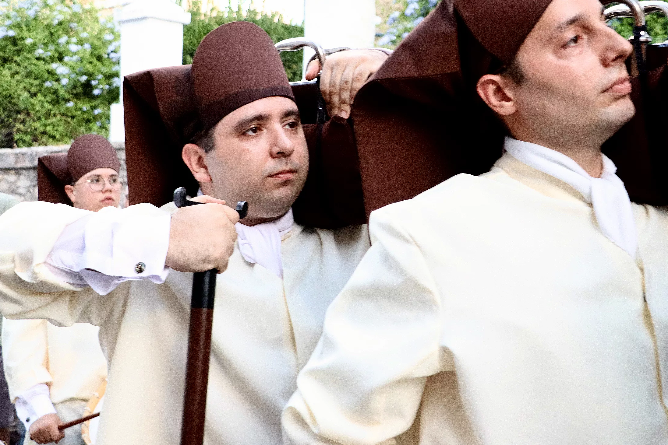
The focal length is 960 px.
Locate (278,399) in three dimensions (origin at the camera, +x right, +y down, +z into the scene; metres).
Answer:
(-0.15, 0.48, 2.62)

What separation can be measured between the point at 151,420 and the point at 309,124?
3.12ft

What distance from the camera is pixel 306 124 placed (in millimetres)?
2811

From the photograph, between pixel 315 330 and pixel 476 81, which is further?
pixel 315 330

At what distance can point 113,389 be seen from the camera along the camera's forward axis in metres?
2.71

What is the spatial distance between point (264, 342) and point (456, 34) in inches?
40.4

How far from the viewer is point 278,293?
2703 millimetres

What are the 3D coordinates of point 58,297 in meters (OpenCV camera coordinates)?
(-0.75, 0.20, 2.62)

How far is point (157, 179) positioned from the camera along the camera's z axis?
2.97 meters

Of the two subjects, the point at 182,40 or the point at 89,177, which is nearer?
the point at 89,177

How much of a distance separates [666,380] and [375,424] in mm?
628

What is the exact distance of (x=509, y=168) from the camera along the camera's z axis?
2.22m

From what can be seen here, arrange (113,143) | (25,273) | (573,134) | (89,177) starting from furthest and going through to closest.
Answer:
(113,143) > (89,177) > (25,273) > (573,134)

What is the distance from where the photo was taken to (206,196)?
2.63 metres

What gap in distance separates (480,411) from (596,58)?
2.58 feet

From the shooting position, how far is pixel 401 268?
2050 millimetres

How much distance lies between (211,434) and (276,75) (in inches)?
40.6

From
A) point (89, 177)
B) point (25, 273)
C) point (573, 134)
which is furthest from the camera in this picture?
point (89, 177)

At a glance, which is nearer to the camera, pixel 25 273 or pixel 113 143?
pixel 25 273

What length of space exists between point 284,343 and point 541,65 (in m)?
1.07

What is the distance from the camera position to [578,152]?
2.13 m

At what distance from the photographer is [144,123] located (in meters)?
2.92

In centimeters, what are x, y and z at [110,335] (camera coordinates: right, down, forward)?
(-65, 33, 279)
